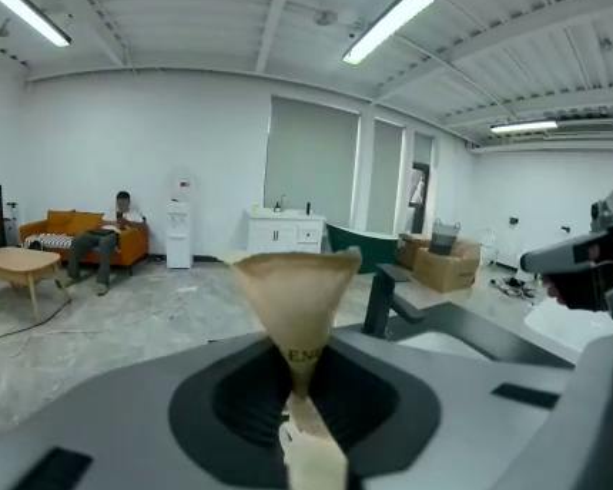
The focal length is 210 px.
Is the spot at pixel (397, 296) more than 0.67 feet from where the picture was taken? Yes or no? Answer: Yes
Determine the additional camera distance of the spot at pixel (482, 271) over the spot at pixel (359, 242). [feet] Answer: 2.4 feet, approximately.
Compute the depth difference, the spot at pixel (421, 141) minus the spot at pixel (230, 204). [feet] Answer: 2.9 feet.
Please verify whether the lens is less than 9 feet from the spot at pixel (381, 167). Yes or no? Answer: No
